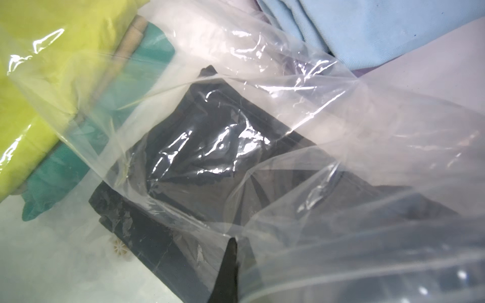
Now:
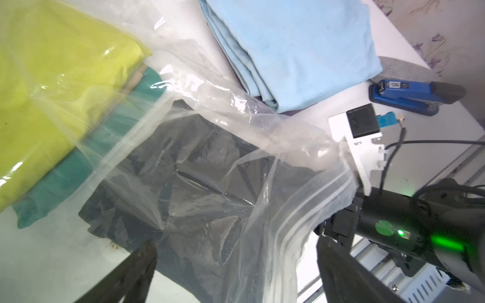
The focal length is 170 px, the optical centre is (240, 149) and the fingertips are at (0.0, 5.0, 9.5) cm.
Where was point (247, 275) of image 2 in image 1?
out of view
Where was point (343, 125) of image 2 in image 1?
out of view
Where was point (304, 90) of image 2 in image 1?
[383, 31]
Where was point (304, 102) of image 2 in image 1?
[382, 53]
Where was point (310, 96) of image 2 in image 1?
[395, 43]
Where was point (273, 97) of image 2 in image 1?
[328, 47]
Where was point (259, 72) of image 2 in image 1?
[304, 7]
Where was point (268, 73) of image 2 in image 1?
[321, 8]
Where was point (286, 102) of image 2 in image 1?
[351, 55]
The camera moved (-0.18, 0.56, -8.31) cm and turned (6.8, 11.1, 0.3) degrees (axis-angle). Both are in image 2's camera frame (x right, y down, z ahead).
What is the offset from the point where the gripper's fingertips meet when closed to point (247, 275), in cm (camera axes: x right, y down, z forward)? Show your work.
In image 1: out of view, so can't triangulate
Estimated depth ≈ 22.0 cm
Right of the camera ≈ 1.0 cm
Down from the camera ≈ 15.3 cm
Offset = (right, down, depth) − fingertips = (1.0, 15.3, 22.0) − (0.0, 5.0, 9.5) = (1.0, 10.3, 12.5) cm
Would closing now pinch that exact spot? no
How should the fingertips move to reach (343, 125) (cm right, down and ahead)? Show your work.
In image 1: out of view, so can't triangulate
Estimated depth ≈ 19.7 cm
Right of the camera = (x − centre x) × depth / focal length = (343 − 240) × 19.7 / 170 = 11.9 cm
Down from the camera = (y − centre y) × depth / focal length = (125 − 149) × 19.7 / 170 = -2.8 cm
Offset = (right, down, depth) − fingertips = (11.9, -2.8, 19.7) − (0.0, 5.0, 9.5) = (11.9, -7.8, 10.2) cm
Would closing now pinch that exact spot? no
